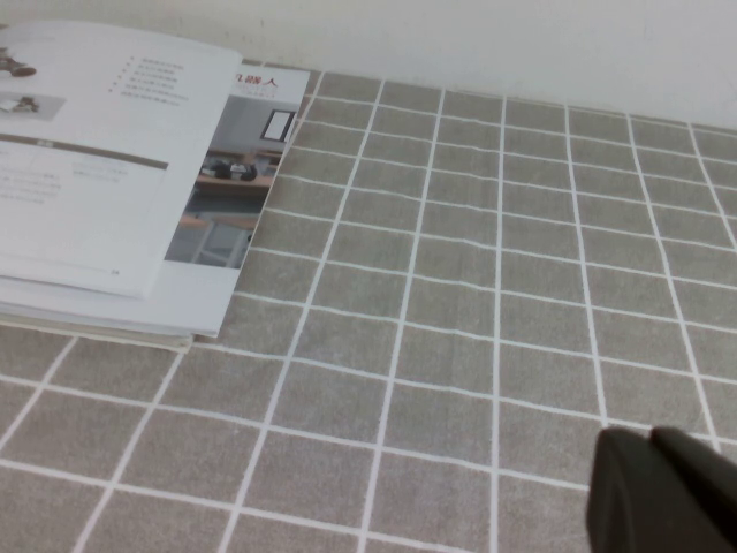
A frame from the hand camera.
1. What's the z-distance of the spot at (232, 54) from the camera? (Unit: cm)
50.5
2. Is the spot at (44, 24) at a shallower depth than the spot at (445, 294)? (yes/no)
No
3. I'm wondering how far the spot at (682, 172) is from the spot at (232, 54). (Unit: cm)
32.7
4. Kindly provide the distance between the spot at (129, 180) and the spot at (134, 254). (Unit: cm)
5.4
5. Please report the distance between the lens and the spot at (59, 286). (Unit: cm)
32.6
6. I'd like the distance from the camera to the spot at (134, 254). (Unit: cm)
34.2
7. How far are the spot at (59, 286) and the spot at (445, 294) from each other? (Unit: cm)
18.8
